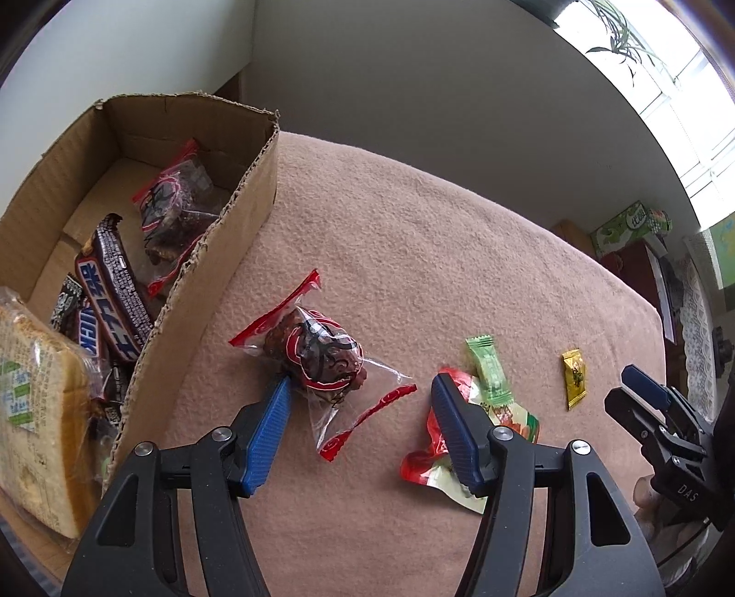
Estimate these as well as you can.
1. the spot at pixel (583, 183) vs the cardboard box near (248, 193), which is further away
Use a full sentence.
Between the spot at pixel (583, 183) and the cardboard box near (248, 193), the object deeper in the scene is the spot at pixel (583, 183).
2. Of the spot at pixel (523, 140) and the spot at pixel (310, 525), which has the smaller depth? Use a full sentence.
The spot at pixel (523, 140) and the spot at pixel (310, 525) differ in depth, and the closer of them is the spot at pixel (310, 525).
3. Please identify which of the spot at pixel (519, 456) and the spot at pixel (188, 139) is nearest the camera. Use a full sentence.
Out of the spot at pixel (519, 456) and the spot at pixel (188, 139), closest to the camera is the spot at pixel (519, 456).
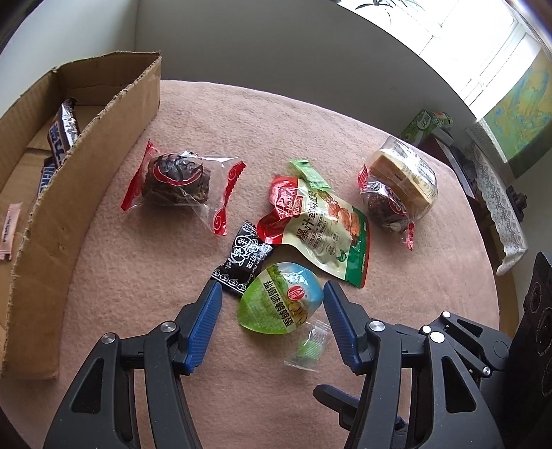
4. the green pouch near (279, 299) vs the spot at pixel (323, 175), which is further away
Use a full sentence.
Between the green pouch near (279, 299) and the spot at pixel (323, 175), the object deeper in the scene is the spot at pixel (323, 175).
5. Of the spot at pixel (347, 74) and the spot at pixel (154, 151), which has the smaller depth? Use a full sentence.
The spot at pixel (347, 74) and the spot at pixel (154, 151) differ in depth, and the closer of them is the spot at pixel (154, 151).
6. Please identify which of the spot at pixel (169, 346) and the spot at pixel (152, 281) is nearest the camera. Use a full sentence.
Out of the spot at pixel (169, 346) and the spot at pixel (152, 281), closest to the camera is the spot at pixel (169, 346).
